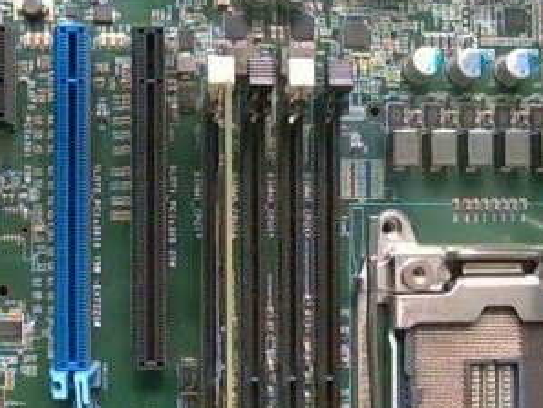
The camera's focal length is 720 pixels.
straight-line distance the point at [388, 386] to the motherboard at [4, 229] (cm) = 11
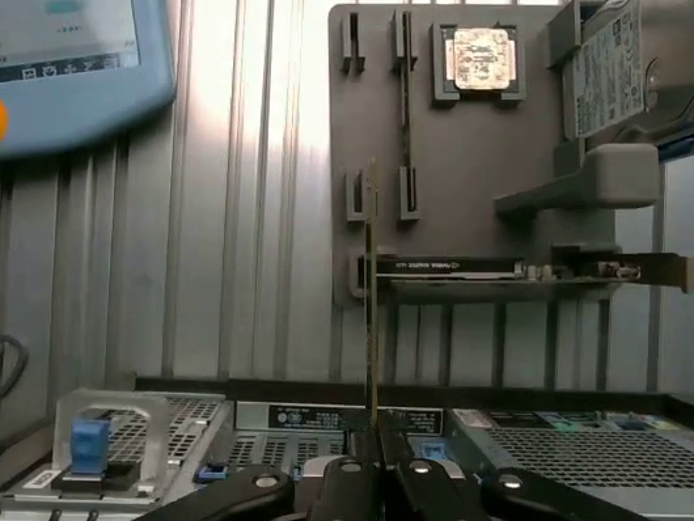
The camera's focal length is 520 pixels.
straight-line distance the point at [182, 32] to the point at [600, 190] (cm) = 30
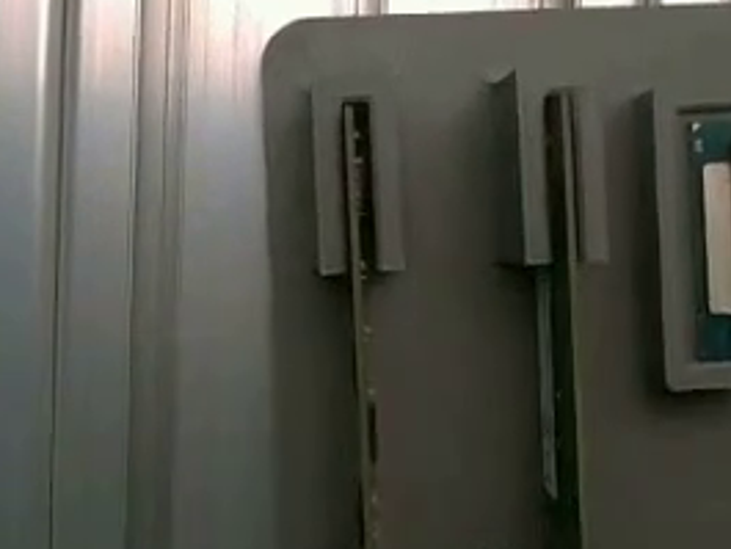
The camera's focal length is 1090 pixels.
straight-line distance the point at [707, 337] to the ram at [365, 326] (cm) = 6
